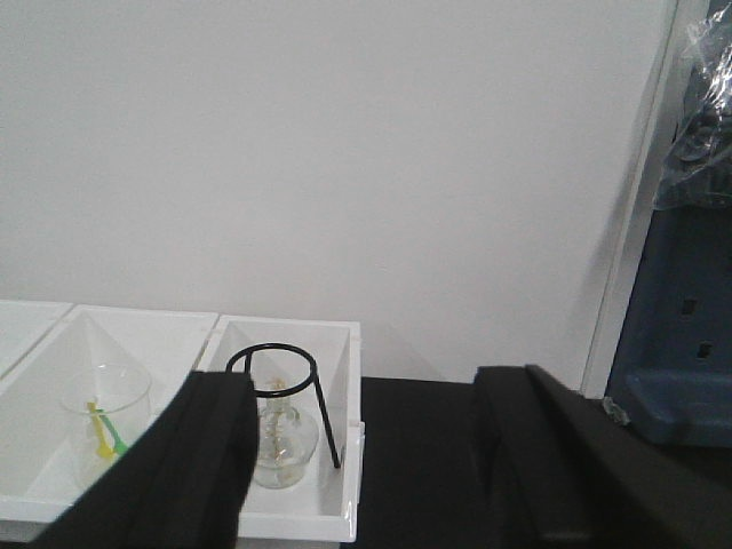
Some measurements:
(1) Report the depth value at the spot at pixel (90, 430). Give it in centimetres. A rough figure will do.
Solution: 50 cm.
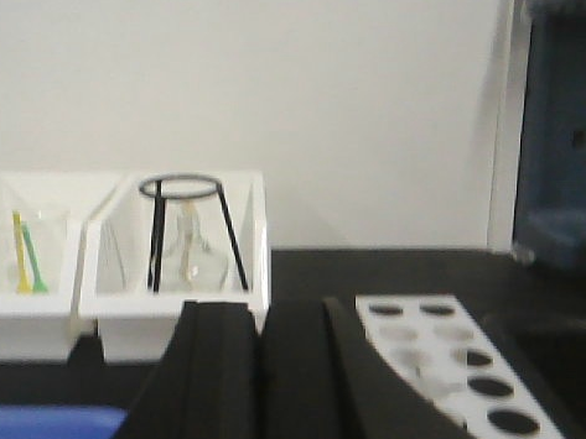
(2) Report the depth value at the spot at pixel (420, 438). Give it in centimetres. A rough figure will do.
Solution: 7 cm.
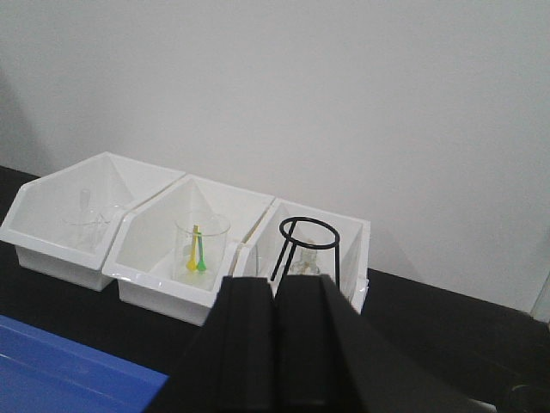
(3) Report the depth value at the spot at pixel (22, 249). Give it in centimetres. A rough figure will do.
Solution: 58 cm.
